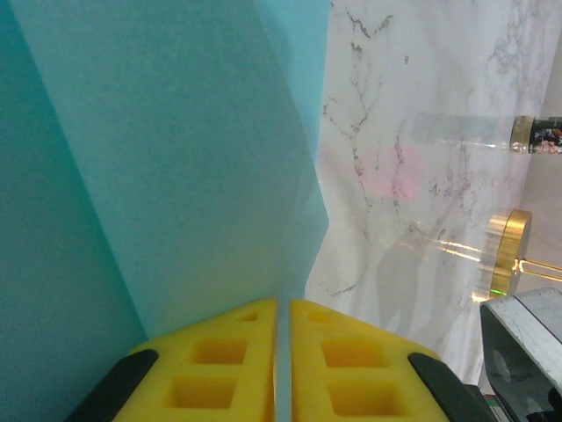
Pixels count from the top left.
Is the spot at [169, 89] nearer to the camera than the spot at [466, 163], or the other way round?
The spot at [169, 89] is the nearer one.
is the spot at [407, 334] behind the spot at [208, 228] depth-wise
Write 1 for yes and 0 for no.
1
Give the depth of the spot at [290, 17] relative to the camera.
Around 84mm.
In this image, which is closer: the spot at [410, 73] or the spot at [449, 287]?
The spot at [410, 73] is in front.
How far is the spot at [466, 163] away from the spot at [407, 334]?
I'd say 124mm.
